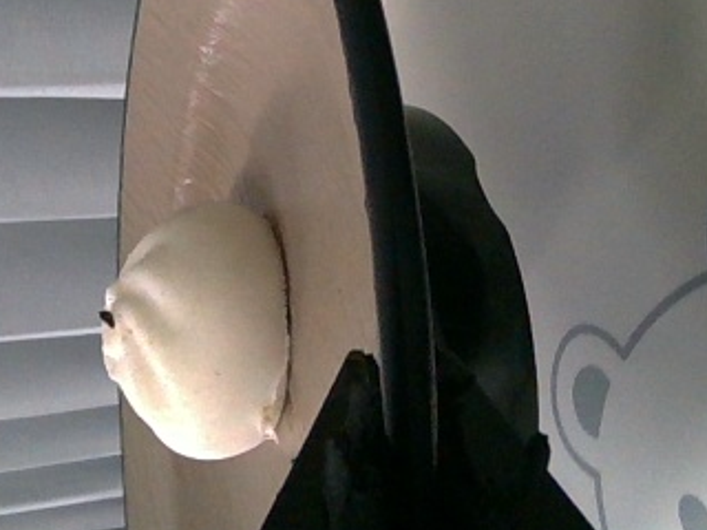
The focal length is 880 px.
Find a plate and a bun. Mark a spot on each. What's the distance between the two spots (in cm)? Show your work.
Plate: at (261, 82), depth ≈ 18.7 cm
Bun: at (197, 327), depth ≈ 17.4 cm
Difference across the image ≈ 5.1 cm
Depth difference = 18.7 − 17.4 = 1.3 cm
Distance = √(difference across the image² + depth difference²) = √(5.1² + 1.3²) = 5.3 cm
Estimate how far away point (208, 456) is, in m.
0.18
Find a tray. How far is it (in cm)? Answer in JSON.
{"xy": [635, 171], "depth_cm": 18.0}
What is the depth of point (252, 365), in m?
0.17
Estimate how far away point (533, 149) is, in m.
0.22
